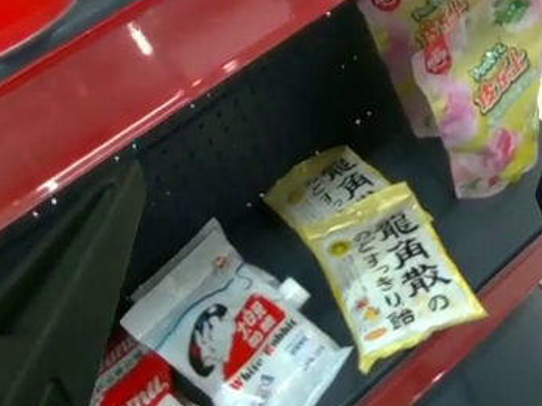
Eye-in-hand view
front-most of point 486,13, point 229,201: point 486,13
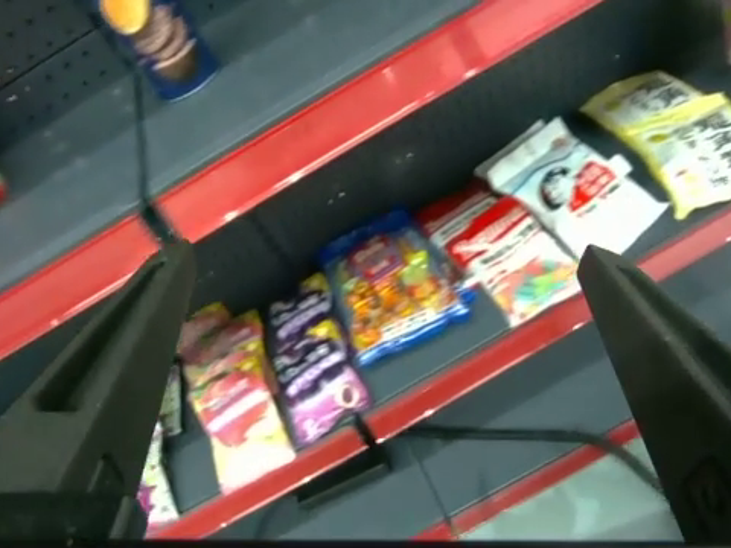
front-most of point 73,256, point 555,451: point 73,256
